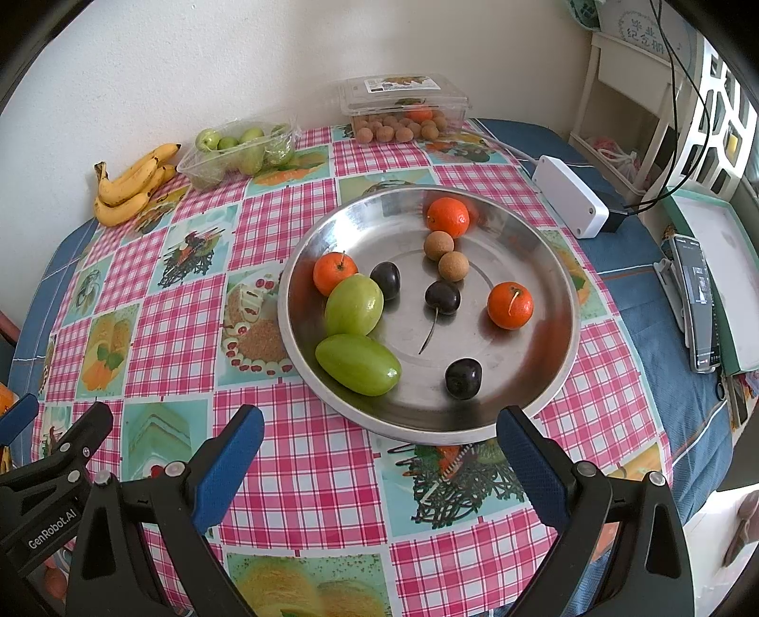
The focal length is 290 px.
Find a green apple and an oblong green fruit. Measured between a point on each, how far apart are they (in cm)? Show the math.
Green apple: pixel (207, 140), depth ≈ 33.6 cm
Oblong green fruit: pixel (356, 360), depth ≈ 18.0 cm
Offset across the image ≈ 41.2 cm
Depth offset = 33.6 - 18.0 = 15.6 cm
Straight-line distance = √(offset across the image² + depth offset²) = √(41.2² + 15.6²) = 44.1 cm
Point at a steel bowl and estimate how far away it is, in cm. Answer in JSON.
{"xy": [525, 363], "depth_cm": 20.0}
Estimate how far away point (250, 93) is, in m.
0.34
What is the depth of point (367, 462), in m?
0.18
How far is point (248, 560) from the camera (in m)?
0.14
